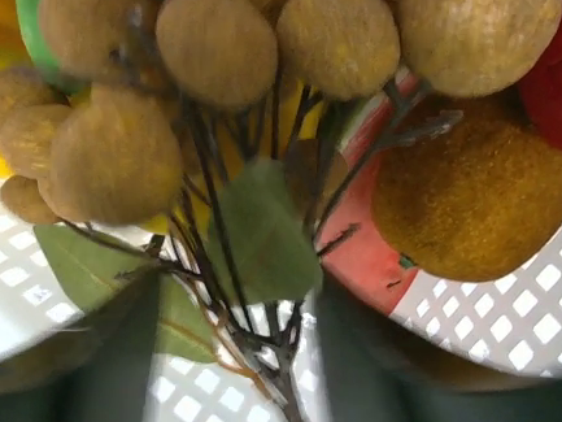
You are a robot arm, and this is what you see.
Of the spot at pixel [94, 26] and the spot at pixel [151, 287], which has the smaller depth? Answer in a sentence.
I'd say the spot at pixel [94, 26].
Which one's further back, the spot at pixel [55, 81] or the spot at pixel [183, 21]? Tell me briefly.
Looks like the spot at pixel [55, 81].
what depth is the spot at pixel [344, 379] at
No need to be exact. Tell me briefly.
About 4 in from the camera.
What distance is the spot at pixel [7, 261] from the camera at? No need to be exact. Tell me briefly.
Looks like 6 in.
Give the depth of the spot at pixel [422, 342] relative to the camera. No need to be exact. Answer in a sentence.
The spot at pixel [422, 342] sits about 4 in away.
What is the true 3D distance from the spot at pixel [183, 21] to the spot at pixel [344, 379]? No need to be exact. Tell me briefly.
Estimated: 3 in.
